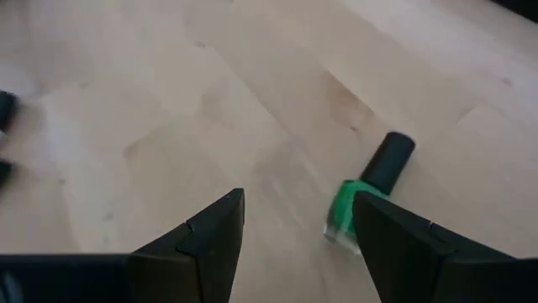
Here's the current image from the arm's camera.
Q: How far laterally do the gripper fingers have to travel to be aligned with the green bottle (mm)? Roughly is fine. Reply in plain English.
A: The left/right gap between the gripper fingers and the green bottle measures 42 millimetres right.
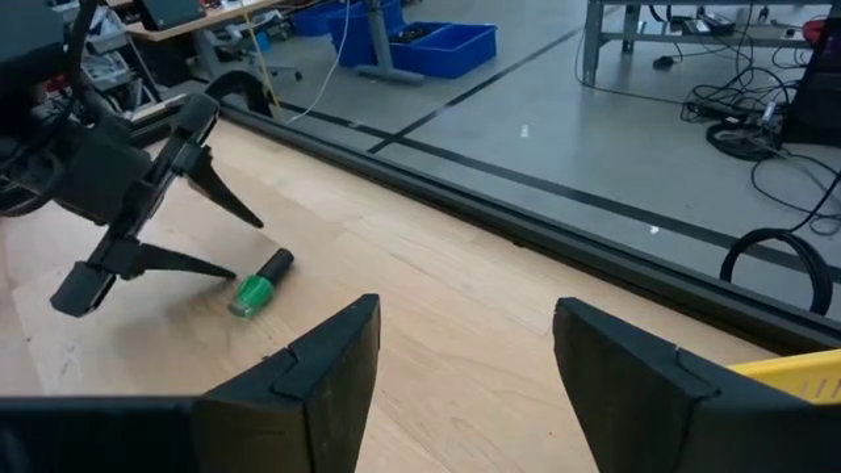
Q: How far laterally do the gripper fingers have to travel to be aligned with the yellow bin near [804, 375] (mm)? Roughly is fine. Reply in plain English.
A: The left/right gap between the gripper fingers and the yellow bin measures 139 millimetres right.
